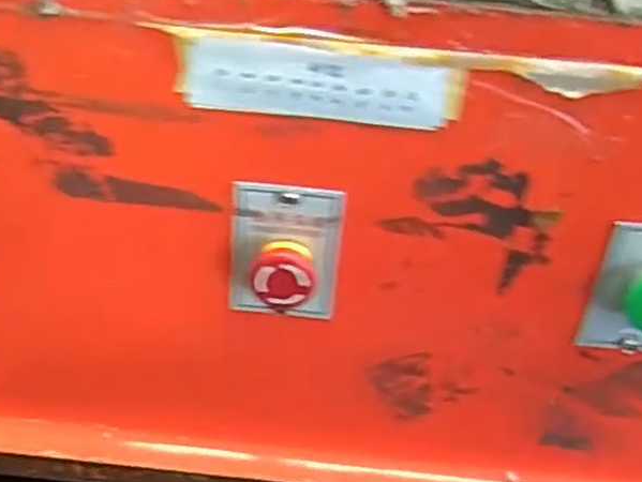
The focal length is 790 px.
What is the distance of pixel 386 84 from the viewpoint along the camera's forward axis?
398 mm

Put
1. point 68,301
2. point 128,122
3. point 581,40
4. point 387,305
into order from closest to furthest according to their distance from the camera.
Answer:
point 581,40 → point 128,122 → point 387,305 → point 68,301

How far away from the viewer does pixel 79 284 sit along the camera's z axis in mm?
538

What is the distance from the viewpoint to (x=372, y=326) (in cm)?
49.0

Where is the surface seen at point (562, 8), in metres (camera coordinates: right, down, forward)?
(0.114, -0.111, 0.375)

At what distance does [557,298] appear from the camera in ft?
1.528

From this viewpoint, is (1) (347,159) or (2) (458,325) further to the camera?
(2) (458,325)

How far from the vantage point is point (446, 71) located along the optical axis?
0.390 metres

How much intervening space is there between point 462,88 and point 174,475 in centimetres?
32.6

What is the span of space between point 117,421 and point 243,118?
0.251 metres

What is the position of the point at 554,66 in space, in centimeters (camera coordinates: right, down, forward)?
(11.4, -8.5, 38.6)

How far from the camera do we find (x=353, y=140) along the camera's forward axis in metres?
0.423

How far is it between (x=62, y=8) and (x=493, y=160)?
0.233 metres

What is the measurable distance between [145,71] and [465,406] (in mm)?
295

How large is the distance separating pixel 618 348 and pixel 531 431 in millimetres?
88

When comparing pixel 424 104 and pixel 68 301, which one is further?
pixel 68 301

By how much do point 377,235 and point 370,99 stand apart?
8.5 centimetres

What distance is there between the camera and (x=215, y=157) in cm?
43.0

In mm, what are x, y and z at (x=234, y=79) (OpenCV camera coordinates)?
(-44, -82, 398)

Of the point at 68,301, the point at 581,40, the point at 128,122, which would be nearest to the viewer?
the point at 581,40

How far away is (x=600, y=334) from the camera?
1.586ft

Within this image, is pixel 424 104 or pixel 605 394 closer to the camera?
pixel 424 104

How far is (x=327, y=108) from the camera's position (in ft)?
1.338
